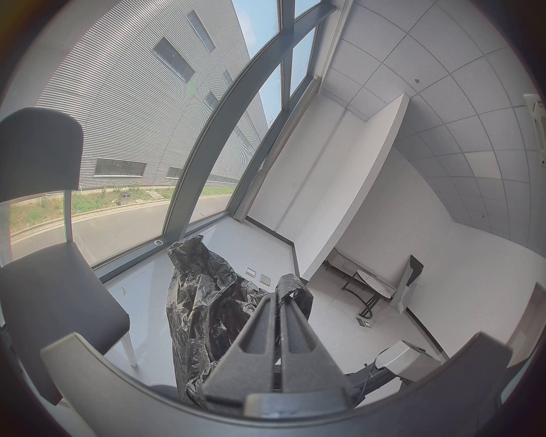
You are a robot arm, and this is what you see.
**depth of the surface at (248, 178)
[meters]**
2.41

**depth of the surface at (261, 126)
[meters]**
1.83

**depth of the surface at (364, 121)
[meters]**
2.33

**depth of the surface at (284, 238)
[meters]**
2.91

**depth of the surface at (398, 293)
[meters]**
2.61

